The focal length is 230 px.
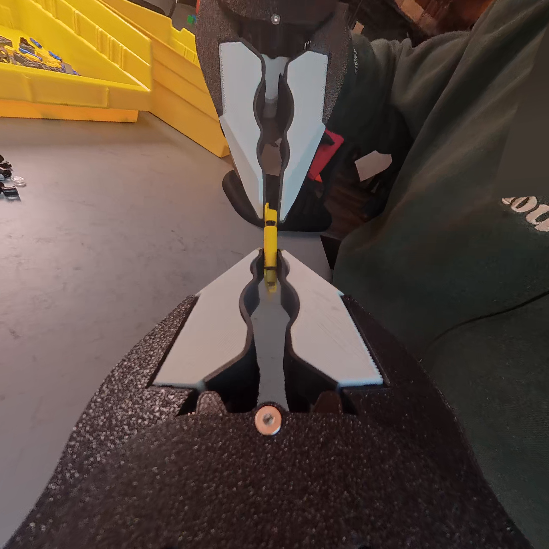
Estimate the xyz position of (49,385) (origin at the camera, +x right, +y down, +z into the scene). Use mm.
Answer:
(-124, 61, 127)

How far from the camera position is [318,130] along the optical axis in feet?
0.466

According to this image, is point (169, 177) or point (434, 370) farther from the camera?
point (169, 177)

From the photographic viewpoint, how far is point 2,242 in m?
0.162

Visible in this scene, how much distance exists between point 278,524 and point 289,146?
157mm

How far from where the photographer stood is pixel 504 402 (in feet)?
0.434

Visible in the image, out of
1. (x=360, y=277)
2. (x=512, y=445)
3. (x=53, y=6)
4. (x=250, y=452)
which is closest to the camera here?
(x=250, y=452)

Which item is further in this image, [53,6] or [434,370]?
[53,6]

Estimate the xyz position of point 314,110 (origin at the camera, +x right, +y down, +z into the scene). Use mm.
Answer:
(24, -100, 141)

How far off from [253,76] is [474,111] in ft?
0.727

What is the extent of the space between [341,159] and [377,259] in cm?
120.1

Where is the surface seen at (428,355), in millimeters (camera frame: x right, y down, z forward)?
(115, 61, 172)

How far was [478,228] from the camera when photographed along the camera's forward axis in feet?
0.573

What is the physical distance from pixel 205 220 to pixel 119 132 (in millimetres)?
188

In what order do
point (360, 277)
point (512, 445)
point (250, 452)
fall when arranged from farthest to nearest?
1. point (360, 277)
2. point (512, 445)
3. point (250, 452)

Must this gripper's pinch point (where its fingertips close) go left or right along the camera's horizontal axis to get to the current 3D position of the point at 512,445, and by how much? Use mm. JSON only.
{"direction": "right", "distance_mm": 129}

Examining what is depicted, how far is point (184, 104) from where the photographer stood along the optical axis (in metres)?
0.362

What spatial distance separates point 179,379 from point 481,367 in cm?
17.9

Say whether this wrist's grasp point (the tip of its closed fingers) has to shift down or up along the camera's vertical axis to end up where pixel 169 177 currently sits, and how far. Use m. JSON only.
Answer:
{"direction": "up", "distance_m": 0.112}

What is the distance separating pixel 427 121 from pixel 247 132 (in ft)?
0.750

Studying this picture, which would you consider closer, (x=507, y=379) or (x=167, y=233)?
(x=507, y=379)

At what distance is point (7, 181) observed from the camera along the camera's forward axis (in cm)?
19.4

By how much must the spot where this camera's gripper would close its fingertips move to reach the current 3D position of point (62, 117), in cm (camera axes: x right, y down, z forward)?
(-25.2, -17.2, 12.2)

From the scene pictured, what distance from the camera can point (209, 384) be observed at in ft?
0.209

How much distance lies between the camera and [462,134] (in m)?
0.217

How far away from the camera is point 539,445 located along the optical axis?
118mm

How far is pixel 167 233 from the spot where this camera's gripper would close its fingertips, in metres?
0.140
